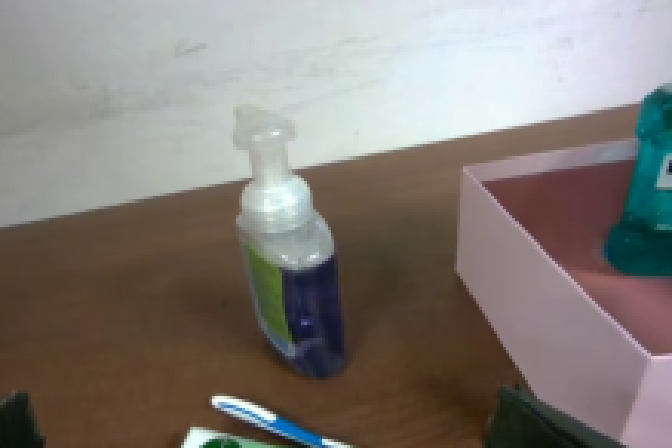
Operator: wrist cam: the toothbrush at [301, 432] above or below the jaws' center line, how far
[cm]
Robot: 14.4 cm down
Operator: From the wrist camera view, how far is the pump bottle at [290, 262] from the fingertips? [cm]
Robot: 17.2 cm
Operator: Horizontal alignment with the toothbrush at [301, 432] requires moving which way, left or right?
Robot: right
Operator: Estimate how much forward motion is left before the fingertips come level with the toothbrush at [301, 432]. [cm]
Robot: 12.7 cm
